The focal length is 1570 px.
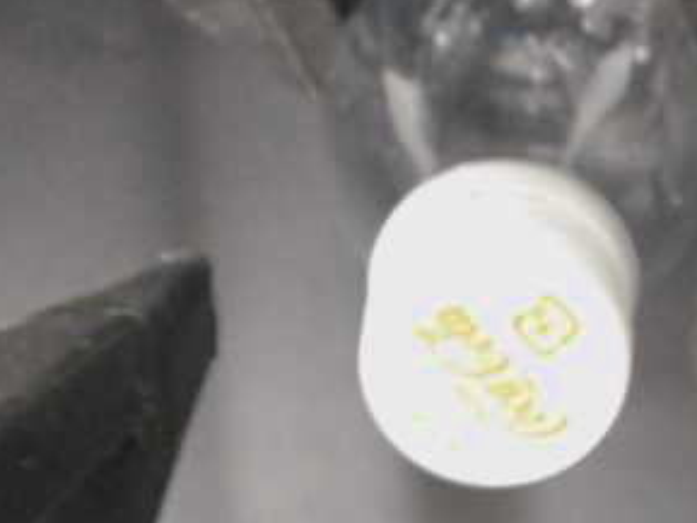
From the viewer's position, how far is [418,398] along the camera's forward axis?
0.16m

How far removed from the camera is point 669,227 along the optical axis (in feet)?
0.71

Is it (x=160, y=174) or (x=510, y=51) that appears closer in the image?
(x=510, y=51)

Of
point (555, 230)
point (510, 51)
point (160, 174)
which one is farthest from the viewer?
point (160, 174)

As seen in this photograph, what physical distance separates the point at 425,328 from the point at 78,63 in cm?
20.4

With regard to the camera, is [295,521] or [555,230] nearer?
[555,230]

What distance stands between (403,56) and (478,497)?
0.560 ft

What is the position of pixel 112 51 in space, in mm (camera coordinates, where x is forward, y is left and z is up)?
(345, 51, 46)

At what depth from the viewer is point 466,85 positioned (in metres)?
0.21

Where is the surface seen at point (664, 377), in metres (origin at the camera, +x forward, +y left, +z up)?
(0.353, -0.072, -0.026)

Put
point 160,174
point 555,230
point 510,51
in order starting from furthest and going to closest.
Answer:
point 160,174 > point 510,51 > point 555,230

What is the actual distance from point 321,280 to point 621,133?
153mm

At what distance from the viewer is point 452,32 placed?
0.22 meters

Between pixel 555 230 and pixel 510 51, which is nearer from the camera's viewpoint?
pixel 555 230

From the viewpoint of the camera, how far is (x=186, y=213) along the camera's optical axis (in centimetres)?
35.5

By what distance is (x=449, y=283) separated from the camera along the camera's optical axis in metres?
0.16

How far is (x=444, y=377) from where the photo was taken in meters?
0.16

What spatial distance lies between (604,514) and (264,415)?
0.272ft

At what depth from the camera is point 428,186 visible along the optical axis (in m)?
0.17

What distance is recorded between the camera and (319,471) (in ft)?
1.22

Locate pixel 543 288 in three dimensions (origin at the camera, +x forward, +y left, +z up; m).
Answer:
(0.158, -0.020, -0.003)

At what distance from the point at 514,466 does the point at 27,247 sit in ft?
0.72
